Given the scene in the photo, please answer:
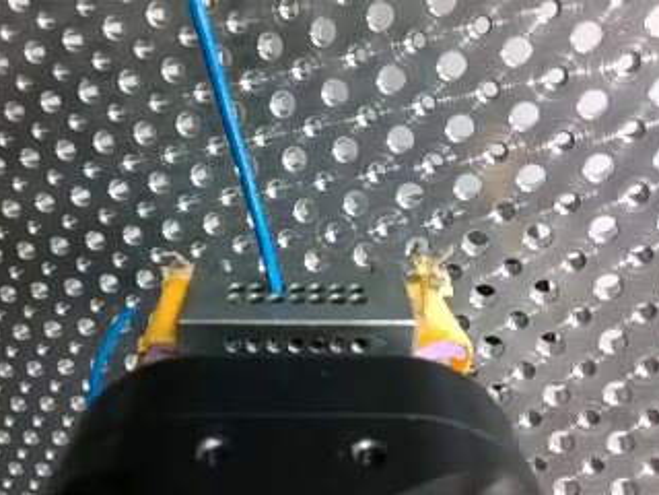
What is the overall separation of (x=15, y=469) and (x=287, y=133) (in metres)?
0.252

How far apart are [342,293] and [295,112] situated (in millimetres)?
130

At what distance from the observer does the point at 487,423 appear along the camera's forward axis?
8.0cm

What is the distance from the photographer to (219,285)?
112 mm

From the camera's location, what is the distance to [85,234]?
0.891ft

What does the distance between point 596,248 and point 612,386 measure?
0.052 meters

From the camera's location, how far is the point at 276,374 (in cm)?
8.5

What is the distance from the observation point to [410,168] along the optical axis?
0.220 meters

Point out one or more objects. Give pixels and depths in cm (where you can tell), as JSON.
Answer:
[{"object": "blue cable", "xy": [235, 145]}, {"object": "grey connector", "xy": [297, 328], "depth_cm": 10.3}]

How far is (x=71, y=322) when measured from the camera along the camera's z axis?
289 mm

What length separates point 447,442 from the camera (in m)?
0.074

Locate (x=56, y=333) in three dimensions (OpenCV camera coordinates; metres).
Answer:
(-0.133, 0.042, 0.296)

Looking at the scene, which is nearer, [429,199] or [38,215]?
[429,199]

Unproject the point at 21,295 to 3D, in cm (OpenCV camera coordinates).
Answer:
(-14.9, 2.3, 29.4)

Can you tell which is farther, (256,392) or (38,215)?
(38,215)

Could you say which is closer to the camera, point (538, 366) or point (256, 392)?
point (256, 392)

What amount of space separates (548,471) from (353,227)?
11.9 cm

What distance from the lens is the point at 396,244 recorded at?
0.230 m
